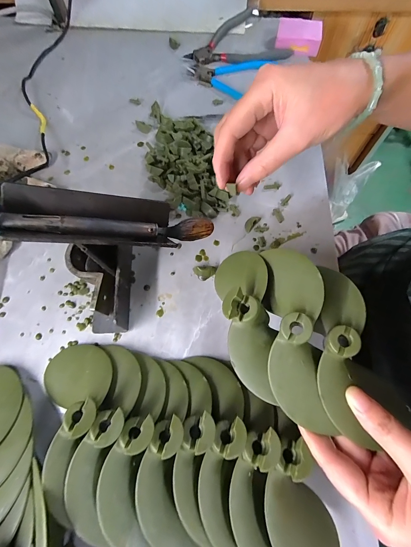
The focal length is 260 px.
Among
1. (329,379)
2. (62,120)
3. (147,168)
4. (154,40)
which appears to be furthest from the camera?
(154,40)

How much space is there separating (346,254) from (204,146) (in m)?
0.266

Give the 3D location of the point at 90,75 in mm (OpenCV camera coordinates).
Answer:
(-189, -329, 426)

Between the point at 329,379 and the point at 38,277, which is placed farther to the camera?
the point at 38,277

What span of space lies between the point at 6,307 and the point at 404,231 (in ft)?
1.779

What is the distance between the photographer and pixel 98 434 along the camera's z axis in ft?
0.679

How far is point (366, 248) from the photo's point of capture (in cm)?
36.8

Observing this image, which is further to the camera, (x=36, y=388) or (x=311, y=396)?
(x=36, y=388)

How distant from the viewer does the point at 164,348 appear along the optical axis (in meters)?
0.274

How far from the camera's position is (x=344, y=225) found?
1.106 meters

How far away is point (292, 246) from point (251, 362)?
0.534 ft

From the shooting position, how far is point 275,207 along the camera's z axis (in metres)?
0.326

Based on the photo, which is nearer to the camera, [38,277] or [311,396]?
[311,396]

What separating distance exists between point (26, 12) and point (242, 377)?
742mm

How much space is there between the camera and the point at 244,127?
0.202m

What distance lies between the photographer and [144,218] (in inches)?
9.88

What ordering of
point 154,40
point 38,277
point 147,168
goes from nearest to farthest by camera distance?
point 38,277
point 147,168
point 154,40

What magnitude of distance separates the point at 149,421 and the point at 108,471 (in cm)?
4.1

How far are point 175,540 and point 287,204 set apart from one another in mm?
338

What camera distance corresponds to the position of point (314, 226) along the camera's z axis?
0.316 meters

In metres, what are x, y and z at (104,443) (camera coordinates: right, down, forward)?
(-0.074, 0.126, 0.196)

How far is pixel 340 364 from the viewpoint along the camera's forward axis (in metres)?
0.192

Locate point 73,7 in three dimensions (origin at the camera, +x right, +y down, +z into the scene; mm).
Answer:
(-243, -495, 475)
